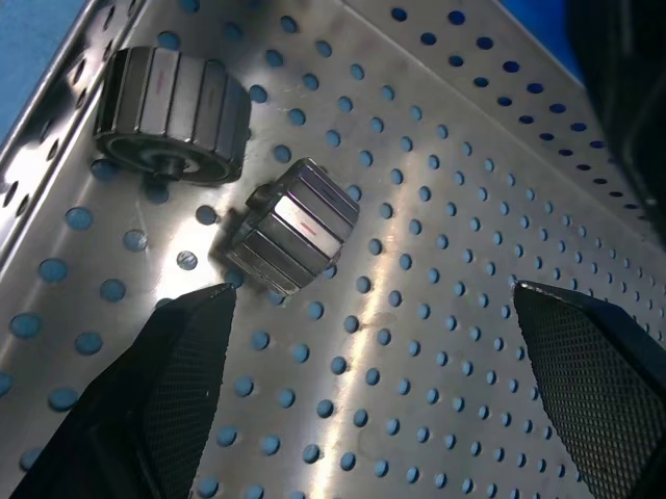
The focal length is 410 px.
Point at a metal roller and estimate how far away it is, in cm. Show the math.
Pixel: (172, 114)
Edge pixels: (162, 176), (187, 56)
Size in the image = sqrt((187 - 162)^2 + (176 - 56)^2) = 123 px
True size ≈ 3.4 cm
Depth = focal length * true size / size in the image = 410 * 3.4 / 123 = 11.3 cm
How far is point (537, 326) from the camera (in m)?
0.092
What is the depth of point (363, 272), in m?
0.169
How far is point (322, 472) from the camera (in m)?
0.153
